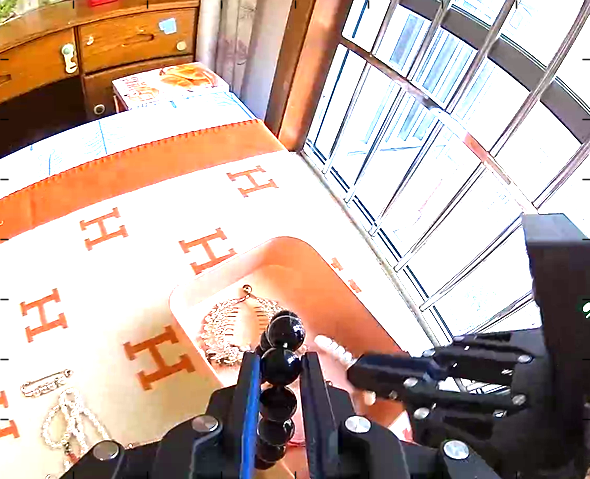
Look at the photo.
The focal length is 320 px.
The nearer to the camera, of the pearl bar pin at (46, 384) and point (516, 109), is the pearl bar pin at (46, 384).
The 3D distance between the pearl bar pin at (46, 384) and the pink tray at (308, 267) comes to 250 mm.
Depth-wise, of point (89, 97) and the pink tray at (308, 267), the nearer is the pink tray at (308, 267).
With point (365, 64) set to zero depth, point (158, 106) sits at -233 mm.
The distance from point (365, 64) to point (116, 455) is 795 mm.
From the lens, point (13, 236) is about 252 mm away.
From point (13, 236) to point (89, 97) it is 698 mm.
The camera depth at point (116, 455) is 54 mm.
